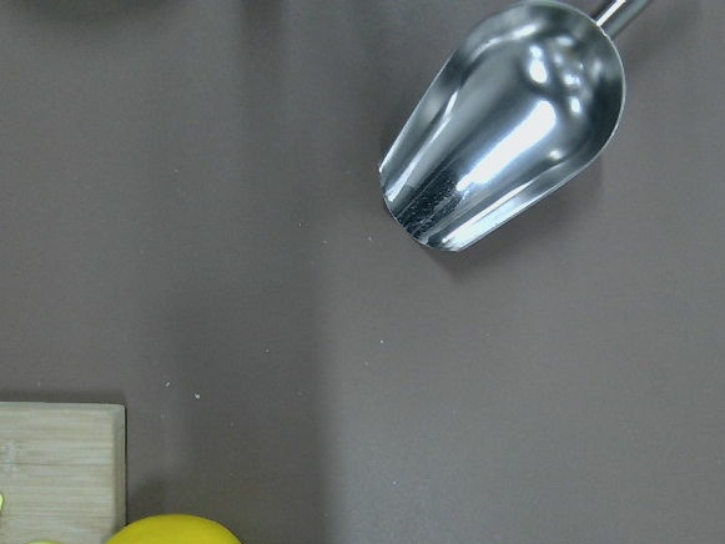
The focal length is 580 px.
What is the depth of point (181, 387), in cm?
35.7
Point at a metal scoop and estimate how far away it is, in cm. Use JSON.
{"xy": [522, 106], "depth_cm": 32.9}
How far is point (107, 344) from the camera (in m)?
0.36
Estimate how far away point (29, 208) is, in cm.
35.8
